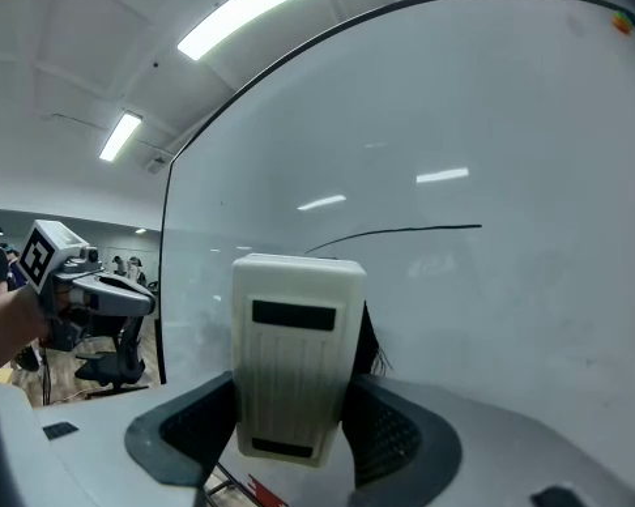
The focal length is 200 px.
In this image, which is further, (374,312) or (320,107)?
(320,107)

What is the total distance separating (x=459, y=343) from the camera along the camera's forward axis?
13.4 centimetres

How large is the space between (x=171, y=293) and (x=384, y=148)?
23.55 inches

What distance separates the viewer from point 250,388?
0.071 m

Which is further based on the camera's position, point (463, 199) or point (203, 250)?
point (203, 250)

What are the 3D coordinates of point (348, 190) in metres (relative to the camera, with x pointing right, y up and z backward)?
(0.033, 0.066, -0.207)

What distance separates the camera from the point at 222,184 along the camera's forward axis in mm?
352

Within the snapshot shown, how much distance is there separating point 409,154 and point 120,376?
212.4 cm

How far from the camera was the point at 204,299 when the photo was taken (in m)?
0.346

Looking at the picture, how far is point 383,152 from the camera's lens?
0.625 ft

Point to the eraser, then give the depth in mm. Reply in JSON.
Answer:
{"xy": [295, 357], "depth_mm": 70}

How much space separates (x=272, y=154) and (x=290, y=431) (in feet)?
1.044

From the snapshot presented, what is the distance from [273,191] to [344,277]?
229 millimetres

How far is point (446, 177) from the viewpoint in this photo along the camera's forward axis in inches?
6.19

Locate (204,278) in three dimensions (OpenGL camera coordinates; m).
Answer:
(-0.225, -0.047, -0.351)

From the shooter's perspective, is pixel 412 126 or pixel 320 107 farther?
pixel 320 107

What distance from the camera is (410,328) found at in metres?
0.157

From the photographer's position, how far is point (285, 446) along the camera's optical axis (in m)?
0.070
